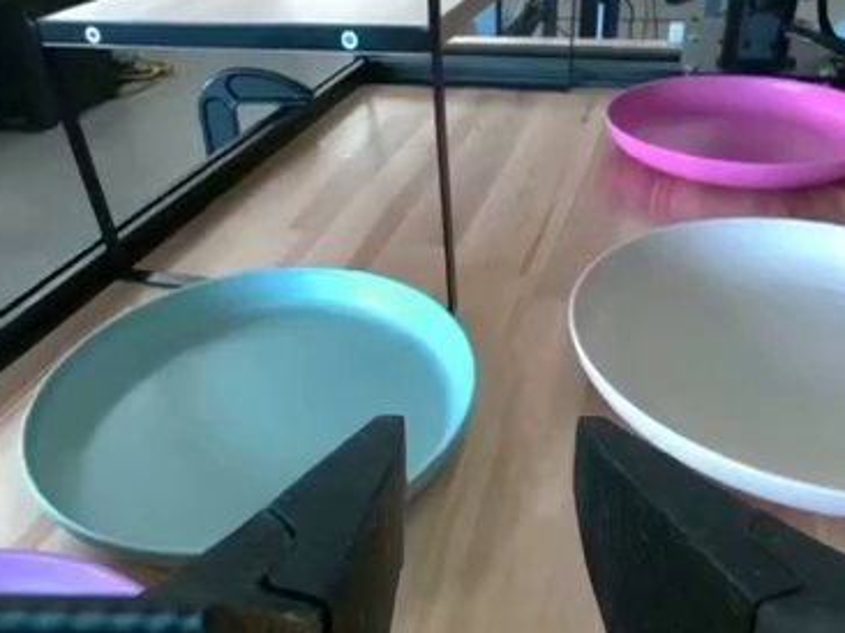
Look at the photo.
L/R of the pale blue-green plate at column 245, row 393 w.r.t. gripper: Left.
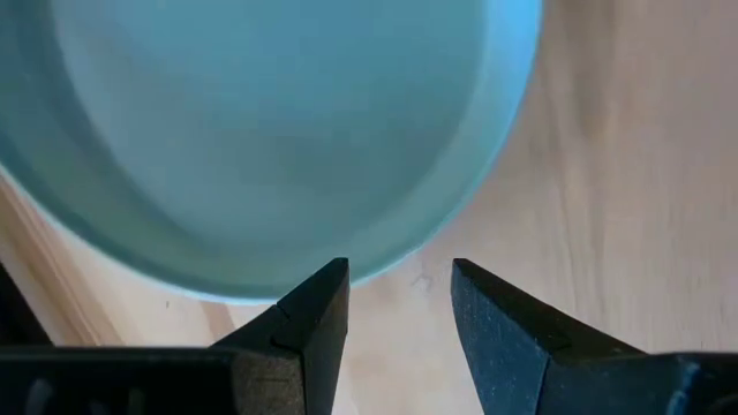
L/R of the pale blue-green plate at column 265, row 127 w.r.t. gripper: Left.
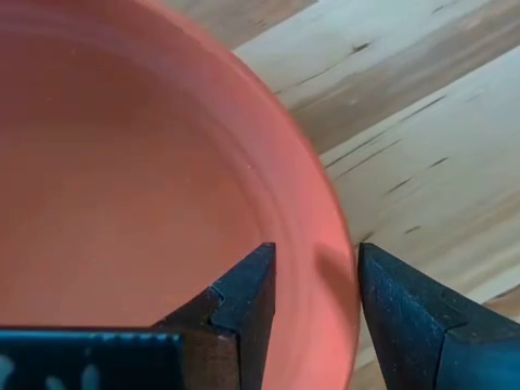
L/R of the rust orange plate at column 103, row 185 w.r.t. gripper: Left.
